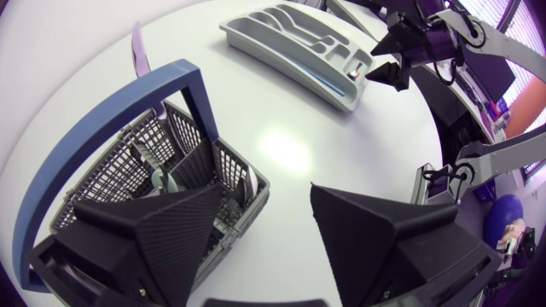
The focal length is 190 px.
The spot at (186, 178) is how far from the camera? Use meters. about 0.185 m
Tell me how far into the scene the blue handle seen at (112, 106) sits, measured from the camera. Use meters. about 0.069 m
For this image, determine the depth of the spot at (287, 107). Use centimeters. about 36.6 cm
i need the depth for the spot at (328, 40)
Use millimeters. about 472 mm
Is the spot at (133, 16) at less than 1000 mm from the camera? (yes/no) yes
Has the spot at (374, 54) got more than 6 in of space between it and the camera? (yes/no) yes
